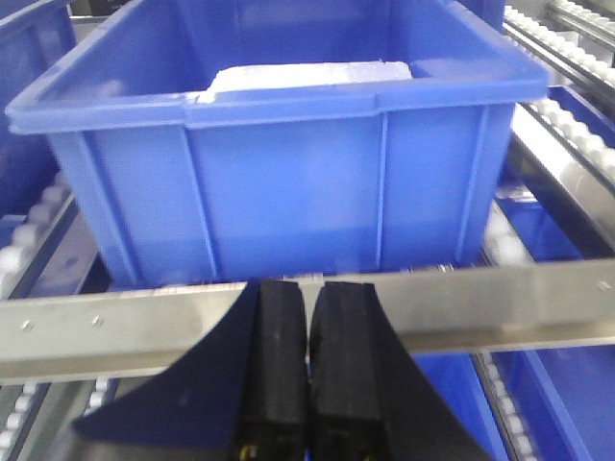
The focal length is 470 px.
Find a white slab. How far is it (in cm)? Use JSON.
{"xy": [312, 76], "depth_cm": 58.8}
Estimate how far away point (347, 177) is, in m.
0.360
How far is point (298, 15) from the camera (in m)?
0.710
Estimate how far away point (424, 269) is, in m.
0.401
